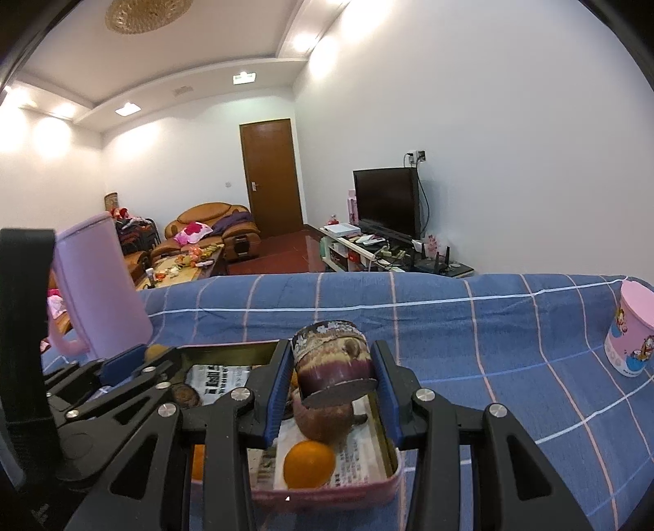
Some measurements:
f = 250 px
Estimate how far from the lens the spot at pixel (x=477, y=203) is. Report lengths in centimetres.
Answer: Approximately 109.4 cm.
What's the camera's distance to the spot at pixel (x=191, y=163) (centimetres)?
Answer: Approximately 331.8 cm.
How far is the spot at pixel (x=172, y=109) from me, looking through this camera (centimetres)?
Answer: Approximately 283.8 cm.
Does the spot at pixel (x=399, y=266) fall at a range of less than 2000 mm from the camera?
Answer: Yes.
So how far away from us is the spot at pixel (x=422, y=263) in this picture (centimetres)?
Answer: Approximately 126.0 cm.
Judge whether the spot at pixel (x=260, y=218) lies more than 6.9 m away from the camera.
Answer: No.
